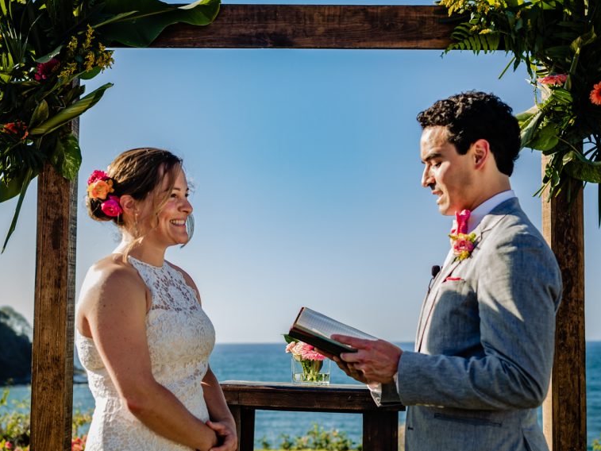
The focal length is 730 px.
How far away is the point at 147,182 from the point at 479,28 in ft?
6.03

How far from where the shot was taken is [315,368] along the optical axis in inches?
160

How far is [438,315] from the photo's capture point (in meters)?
2.08

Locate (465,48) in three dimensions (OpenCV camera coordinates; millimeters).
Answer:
(807, -863, 3556)

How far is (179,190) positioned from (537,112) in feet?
5.93

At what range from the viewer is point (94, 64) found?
351cm

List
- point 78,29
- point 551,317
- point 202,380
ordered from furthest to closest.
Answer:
1. point 78,29
2. point 202,380
3. point 551,317

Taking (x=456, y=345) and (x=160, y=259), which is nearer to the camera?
(x=456, y=345)

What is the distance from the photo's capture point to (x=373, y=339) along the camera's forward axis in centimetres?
209

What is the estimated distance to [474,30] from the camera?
3521 mm

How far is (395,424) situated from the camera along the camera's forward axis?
3810 millimetres

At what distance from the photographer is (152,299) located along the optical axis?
248 centimetres

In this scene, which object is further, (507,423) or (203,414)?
(203,414)

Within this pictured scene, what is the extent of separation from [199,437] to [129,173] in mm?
975

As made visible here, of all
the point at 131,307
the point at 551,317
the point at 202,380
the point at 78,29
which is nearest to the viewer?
the point at 551,317

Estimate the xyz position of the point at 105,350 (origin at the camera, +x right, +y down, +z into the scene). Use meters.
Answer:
(-0.62, 0.40, 2.32)

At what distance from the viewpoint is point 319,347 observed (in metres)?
2.10

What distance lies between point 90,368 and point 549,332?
1.51 meters

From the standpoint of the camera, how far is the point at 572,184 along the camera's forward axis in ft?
11.5

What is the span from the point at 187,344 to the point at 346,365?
653 millimetres

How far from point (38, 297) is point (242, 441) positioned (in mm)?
1347

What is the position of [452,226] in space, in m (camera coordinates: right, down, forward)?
(0.46, 0.00, 2.22)

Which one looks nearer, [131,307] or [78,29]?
[131,307]
